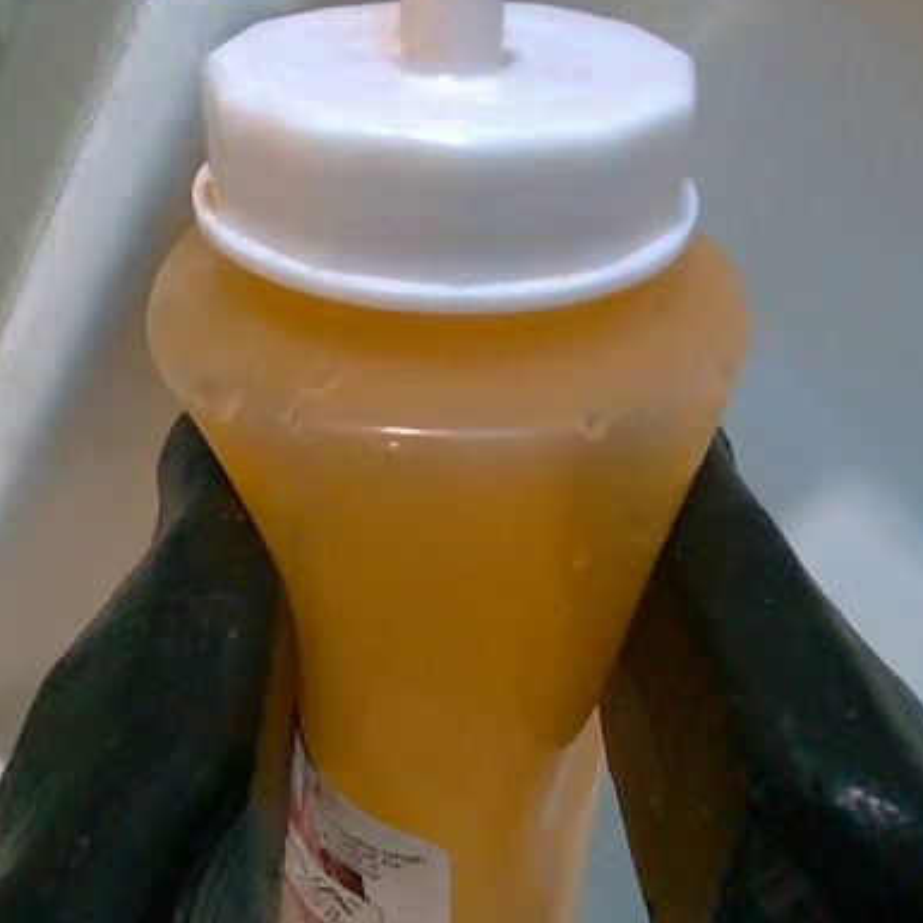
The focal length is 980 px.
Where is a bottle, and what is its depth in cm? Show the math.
Location: (449, 329)
Edge pixels: (230, 472), (732, 380)
Size in the image = sqrt((732 - 230)^2 + (472 - 380)^2) = 510 px
Physical size: about 3.4 cm
Depth = focal length * physical size / size in the image = 980 * 3.4 / 510 = 6.5 cm
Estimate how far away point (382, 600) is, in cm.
6.5
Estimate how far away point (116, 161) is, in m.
0.07
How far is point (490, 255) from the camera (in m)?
0.06
